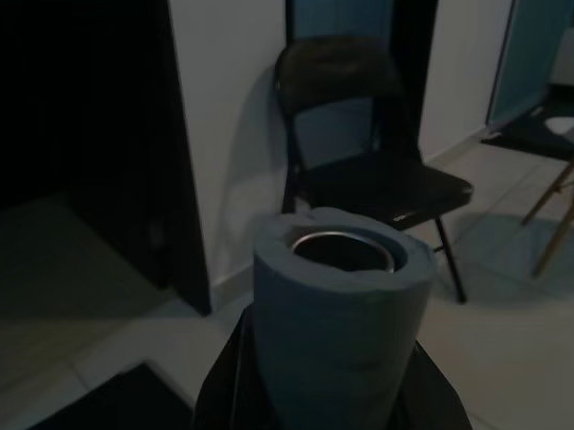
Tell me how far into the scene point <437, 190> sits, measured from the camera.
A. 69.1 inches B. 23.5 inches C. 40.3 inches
C
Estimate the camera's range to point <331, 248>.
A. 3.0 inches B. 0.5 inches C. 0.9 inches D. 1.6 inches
A
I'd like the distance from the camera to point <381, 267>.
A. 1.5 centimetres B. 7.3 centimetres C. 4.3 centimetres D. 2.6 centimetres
B
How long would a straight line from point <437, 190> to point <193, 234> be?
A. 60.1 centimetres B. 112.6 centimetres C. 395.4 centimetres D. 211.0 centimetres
A
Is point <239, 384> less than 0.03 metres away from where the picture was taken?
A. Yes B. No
B
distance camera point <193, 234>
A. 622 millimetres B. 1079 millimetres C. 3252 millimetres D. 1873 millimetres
B
